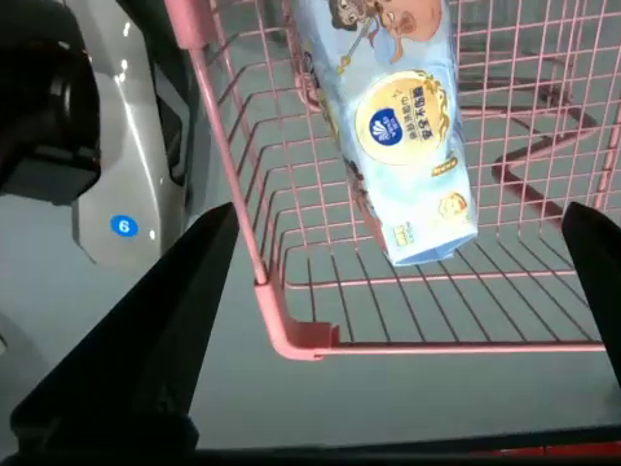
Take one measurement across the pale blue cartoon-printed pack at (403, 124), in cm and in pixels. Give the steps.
Real size ≈ 7.6 cm
Edges: (335, 135), (458, 117)
Size in the image = sqrt((458 - 335)^2 + (135 - 117)^2) = 124 px
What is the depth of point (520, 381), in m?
1.498
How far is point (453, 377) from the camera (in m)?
1.492
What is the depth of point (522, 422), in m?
1.669
